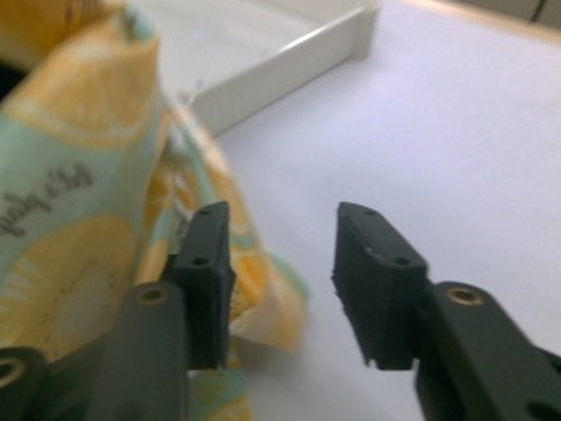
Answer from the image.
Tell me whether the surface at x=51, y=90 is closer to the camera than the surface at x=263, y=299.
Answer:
yes
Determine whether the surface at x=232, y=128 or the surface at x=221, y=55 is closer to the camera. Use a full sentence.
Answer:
Of the surface at x=232, y=128 and the surface at x=221, y=55, nearest the camera position is the surface at x=232, y=128.
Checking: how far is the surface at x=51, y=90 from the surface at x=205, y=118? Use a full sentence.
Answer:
The surface at x=51, y=90 and the surface at x=205, y=118 sit about 14.6 cm from each other.
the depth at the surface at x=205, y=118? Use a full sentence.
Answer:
The surface at x=205, y=118 has a depth from the camera of 21.3 cm.
